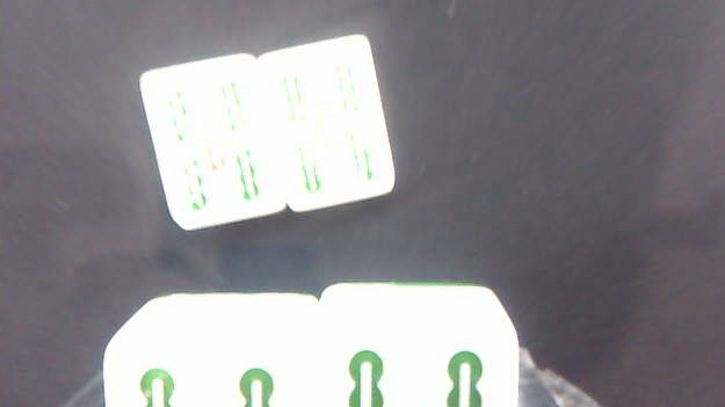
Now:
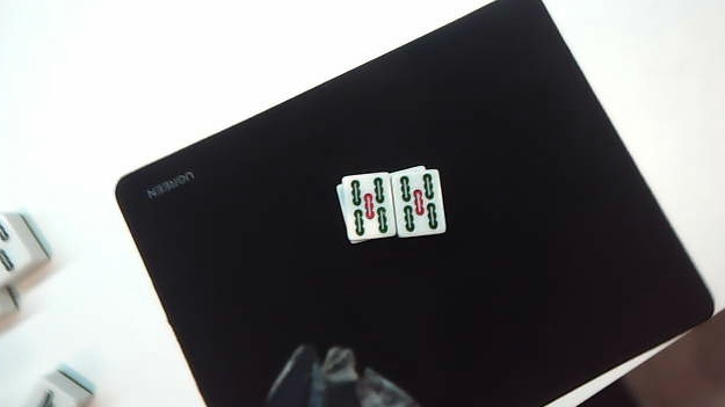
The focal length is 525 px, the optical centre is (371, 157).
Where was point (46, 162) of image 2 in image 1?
out of view
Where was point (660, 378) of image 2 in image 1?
out of view
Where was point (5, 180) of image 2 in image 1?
out of view
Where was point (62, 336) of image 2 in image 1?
out of view
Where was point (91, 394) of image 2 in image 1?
out of view
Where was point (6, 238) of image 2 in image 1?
out of view
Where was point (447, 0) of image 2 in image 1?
out of view
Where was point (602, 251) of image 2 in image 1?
out of view
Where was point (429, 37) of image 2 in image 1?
out of view
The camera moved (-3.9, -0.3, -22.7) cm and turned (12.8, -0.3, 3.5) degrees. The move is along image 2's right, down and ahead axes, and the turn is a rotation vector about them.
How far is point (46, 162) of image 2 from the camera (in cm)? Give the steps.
Match in image 1: out of view, so can't triangulate
Depth ≈ 40.8 cm
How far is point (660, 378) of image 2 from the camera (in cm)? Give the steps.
Match in image 1: out of view, so can't triangulate
Depth ≈ 43.6 cm
